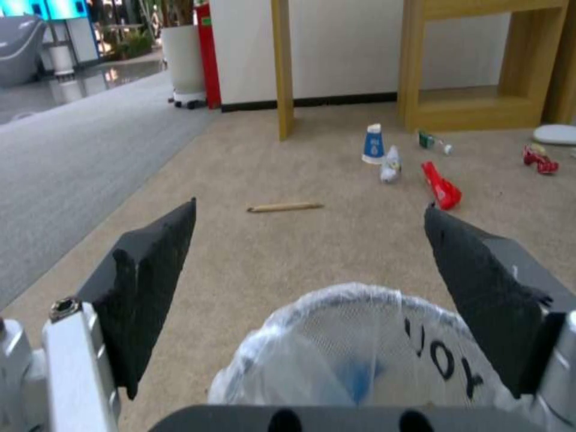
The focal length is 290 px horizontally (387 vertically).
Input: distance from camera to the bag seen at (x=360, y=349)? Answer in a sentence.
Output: The bag seen at (x=360, y=349) lies at roughly 0.32 meters from the camera.
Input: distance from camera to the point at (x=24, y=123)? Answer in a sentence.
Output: The point at (x=24, y=123) lies at roughly 2.64 meters from the camera.
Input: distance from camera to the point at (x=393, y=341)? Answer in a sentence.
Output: The point at (x=393, y=341) lies at roughly 0.31 meters from the camera.
